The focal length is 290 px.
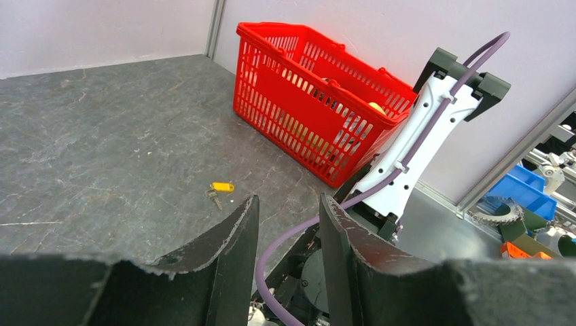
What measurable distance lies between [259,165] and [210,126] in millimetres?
174

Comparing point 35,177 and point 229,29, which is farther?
point 229,29

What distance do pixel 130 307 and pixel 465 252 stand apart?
2.842ft

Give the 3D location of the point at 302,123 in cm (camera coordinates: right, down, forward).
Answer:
(2.4, -9.5, 70.6)

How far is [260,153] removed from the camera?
74.9 cm

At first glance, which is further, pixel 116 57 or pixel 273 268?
pixel 116 57

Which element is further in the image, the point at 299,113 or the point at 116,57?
the point at 116,57

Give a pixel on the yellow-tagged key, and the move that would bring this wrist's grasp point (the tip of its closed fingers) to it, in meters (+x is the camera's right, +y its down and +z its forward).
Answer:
(221,187), offset (-0.145, 0.030, 0.460)

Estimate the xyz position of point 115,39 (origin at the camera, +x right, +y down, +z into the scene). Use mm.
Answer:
(-488, -342, 801)

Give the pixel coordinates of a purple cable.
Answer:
(263, 261)

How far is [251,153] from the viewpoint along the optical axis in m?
0.74

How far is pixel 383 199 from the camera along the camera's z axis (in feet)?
1.11

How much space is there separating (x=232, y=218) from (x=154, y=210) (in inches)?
18.35

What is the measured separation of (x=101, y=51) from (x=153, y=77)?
14.0cm

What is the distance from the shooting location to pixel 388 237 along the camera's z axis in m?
0.34

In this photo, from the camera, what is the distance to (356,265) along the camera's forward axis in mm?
70

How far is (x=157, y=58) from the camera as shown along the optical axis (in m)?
0.94

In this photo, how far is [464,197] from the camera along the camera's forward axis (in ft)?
2.88

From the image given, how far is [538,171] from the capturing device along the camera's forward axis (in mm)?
1132
